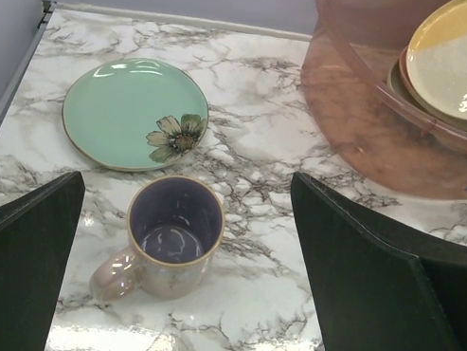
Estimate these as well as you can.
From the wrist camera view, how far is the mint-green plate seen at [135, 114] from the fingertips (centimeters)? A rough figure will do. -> 39
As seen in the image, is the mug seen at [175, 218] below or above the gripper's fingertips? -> below
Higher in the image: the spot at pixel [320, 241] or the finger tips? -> the finger tips
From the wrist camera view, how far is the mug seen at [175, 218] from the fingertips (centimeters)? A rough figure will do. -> 25
